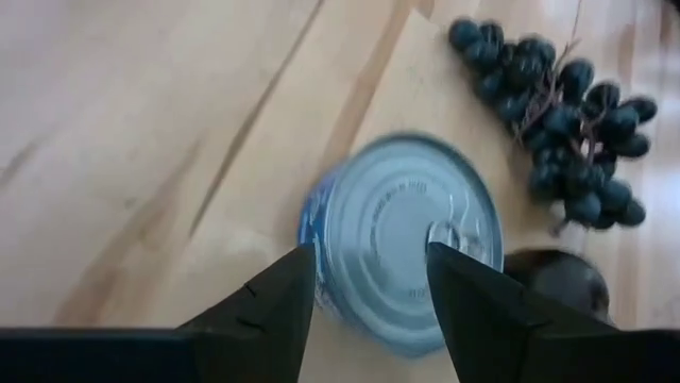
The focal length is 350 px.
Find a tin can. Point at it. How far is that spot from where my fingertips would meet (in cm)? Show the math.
Where the fingertips would meet: pixel (374, 254), depth ~ 11.0 cm
Tin can: pixel (404, 250), depth ~ 13.0 cm
Ahead = object depth - fingertip depth = 13.0 - 11.0 = 2.0 cm
Right of the fingertips ~ 1.3 cm
Down from the fingertips ~ 0.2 cm
Total distance = sqrt(ahead**2 + right**2 + down**2) = sqrt(2.0**2 + 1.3**2 + 0.2**2) = 2.4 cm
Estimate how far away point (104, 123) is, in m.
0.12
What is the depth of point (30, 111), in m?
0.11
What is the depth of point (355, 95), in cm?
16.9
